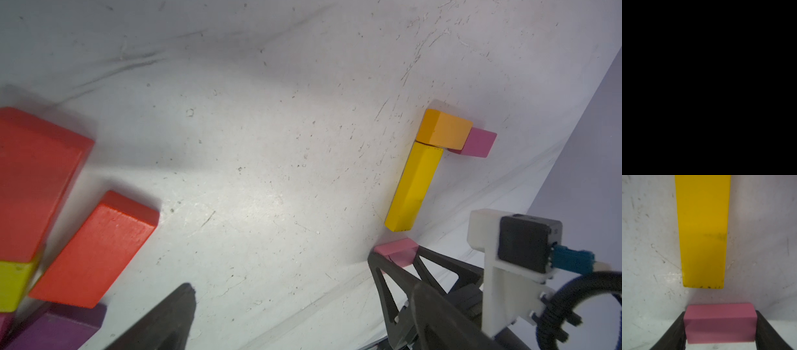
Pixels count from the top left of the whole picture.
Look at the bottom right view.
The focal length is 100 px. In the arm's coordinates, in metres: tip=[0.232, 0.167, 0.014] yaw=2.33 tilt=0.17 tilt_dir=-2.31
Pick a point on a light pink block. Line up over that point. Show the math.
Light pink block: pixel (720, 325)
Where the gripper would land: (720, 316)
Error right in the image ≈ 0.000 m
Error up in the image ≈ 0.006 m (measured parallel to the ground, though from here the point appears below the landing spot)
Image right, in the arm's axes = (cos(yaw), sin(yaw)) = (cos(2.33), sin(2.33)) = (-0.688, 0.725)
Image up, in the arm's axes = (-sin(yaw), cos(yaw)) = (-0.725, -0.688)
Move = error right × image right + error up × image up = 0.000 × (-0.688, 0.725) + 0.006 × (-0.725, -0.688) = (-0.004, -0.004) m
New position = tip + move = (0.232, 0.167) + (-0.004, -0.004) = (0.228, 0.163) m
Distance to move = √((-0.004)² + (-0.004)²) = 0.006 m
Lined up to begin with (within 0.02 m)? 0.006 < 0.02, so yes
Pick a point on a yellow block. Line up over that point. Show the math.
Yellow block: pixel (702, 235)
Where the gripper would land: (720, 316)
Error right in the image ≈ -0.011 m
Error up in the image ≈ 0.073 m
Image right, in the arm's axes = (cos(yaw), sin(yaw)) = (cos(2.33), sin(2.33)) = (-0.688, 0.725)
Image up, in the arm's axes = (-sin(yaw), cos(yaw)) = (-0.725, -0.688)
Move = error right × image right + error up × image up = -0.011 × (-0.688, 0.725) + 0.073 × (-0.725, -0.688) = (-0.045, -0.058) m
New position = tip + move = (0.232, 0.167) + (-0.045, -0.058) = (0.187, 0.109) m
Distance to move = √((-0.045)² + (-0.058)²) = 0.073 m
Lined up to begin with (within 0.02 m)? 0.073 ≥ 0.02, so no
